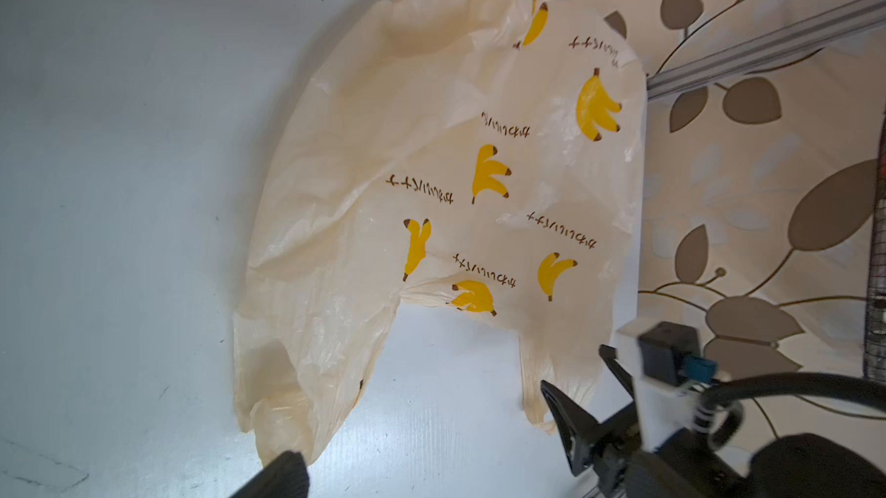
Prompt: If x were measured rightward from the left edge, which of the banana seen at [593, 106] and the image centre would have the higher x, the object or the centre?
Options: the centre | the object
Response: the object

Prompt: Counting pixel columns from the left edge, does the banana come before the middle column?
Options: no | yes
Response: no

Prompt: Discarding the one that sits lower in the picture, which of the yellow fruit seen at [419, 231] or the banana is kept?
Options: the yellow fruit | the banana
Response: the banana

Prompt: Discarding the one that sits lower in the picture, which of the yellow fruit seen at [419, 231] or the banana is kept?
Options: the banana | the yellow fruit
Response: the banana

